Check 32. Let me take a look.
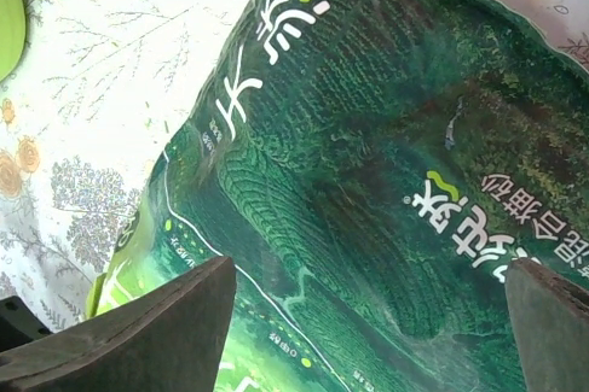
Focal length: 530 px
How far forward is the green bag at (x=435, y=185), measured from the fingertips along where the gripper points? 3.4 cm
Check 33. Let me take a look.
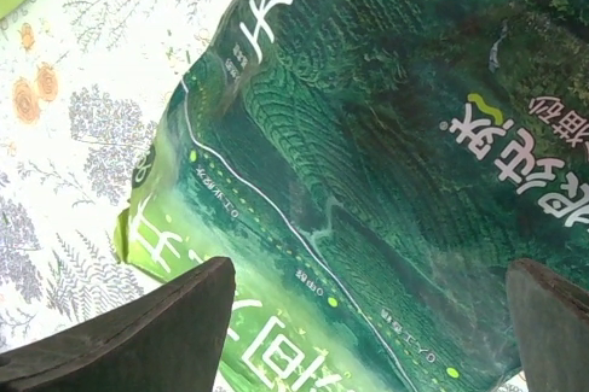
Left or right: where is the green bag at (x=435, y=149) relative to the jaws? Right
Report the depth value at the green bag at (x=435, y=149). 16.8 cm
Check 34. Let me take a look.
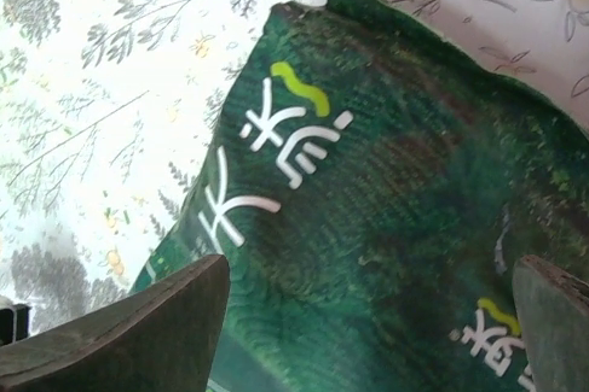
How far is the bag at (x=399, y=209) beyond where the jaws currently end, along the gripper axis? 2.5 cm
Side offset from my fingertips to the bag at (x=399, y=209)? 0.9 cm right
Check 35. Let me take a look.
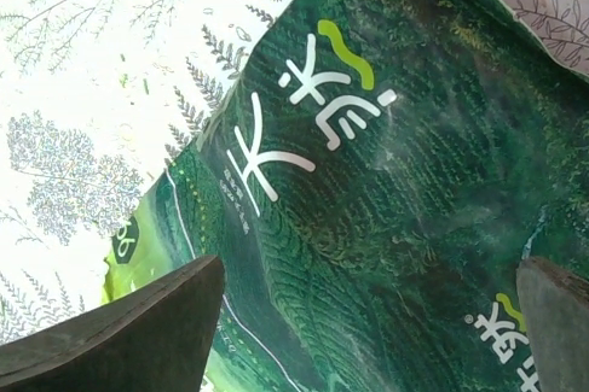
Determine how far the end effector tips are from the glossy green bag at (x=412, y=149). 4.1 cm
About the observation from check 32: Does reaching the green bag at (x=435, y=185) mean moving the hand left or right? Right
